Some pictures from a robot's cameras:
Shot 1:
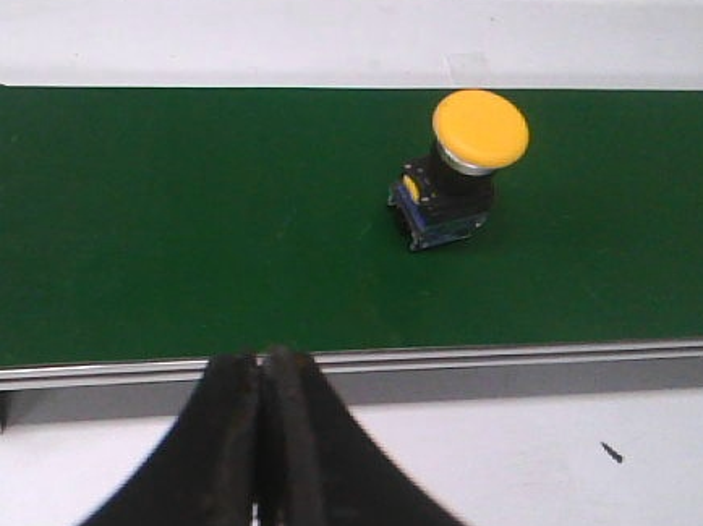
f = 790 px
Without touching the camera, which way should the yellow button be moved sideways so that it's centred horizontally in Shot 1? Left.
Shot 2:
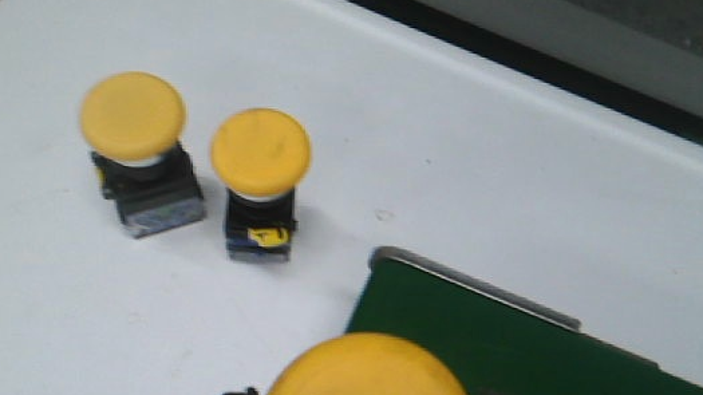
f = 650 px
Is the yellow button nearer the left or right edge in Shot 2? Left.
